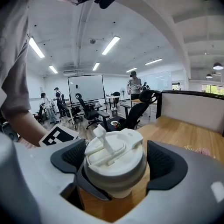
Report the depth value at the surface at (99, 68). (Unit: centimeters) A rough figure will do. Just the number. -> 499
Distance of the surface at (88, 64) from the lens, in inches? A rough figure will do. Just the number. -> 177
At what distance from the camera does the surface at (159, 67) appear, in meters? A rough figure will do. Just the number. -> 3.76
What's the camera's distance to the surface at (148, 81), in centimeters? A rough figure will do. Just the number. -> 475
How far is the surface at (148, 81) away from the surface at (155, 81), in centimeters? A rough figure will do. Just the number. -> 61
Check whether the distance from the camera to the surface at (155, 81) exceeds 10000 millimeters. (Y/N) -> N
